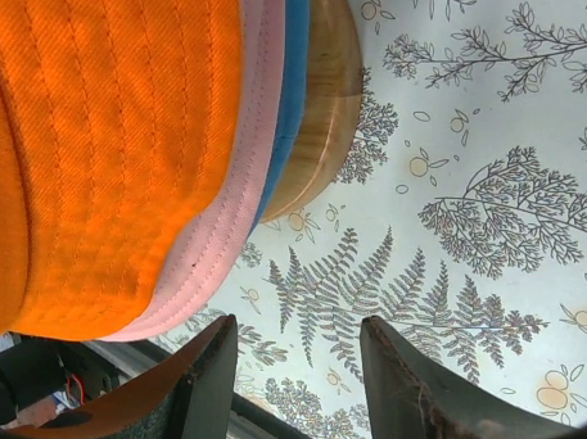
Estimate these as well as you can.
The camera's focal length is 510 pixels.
Reading the image from right to left, which do you come to first, the pink hat at (207, 248) or the orange hat at (63, 77)? The pink hat
In standard pixel coordinates, does the pink hat at (207, 248) have a smaller x-coordinate than the orange hat at (63, 77)? No
